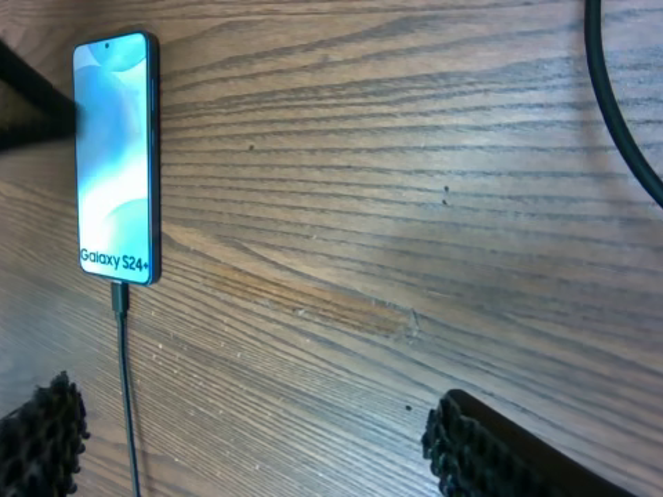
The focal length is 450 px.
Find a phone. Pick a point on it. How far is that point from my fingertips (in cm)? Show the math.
Where the fingertips would meet: at (268, 410), depth ≈ 9.5 cm
Phone: at (115, 61), depth ≈ 28.3 cm
Forward = object depth - fingertip depth = 28.3 - 9.5 = 18.8 cm
Right of the fingertips ≈ -9.7 cm
Down from the fingertips ≈ -15.2 cm
Straight-line distance = √(forward² + right² + down²) = √(18.8² + (-9.7)² + (-15.2)²) = 26.0 cm
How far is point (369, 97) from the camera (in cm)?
21.1
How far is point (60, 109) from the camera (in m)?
0.217
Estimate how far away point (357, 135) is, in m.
0.216
